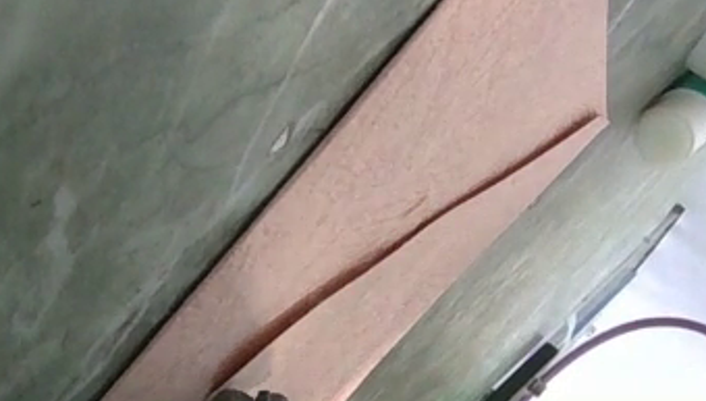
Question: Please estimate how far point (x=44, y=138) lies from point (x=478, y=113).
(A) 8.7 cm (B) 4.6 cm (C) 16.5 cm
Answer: A

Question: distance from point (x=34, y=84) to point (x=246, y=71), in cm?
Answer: 2.6 cm

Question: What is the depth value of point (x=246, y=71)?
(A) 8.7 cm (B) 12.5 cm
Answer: A

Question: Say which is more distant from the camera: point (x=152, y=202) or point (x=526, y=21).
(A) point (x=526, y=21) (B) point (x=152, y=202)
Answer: A

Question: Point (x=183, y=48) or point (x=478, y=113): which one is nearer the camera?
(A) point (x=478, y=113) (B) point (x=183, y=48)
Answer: B

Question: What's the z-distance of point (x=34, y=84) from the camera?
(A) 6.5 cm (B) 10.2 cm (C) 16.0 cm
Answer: A

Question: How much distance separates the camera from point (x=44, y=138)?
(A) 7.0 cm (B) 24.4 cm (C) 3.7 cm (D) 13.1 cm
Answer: A

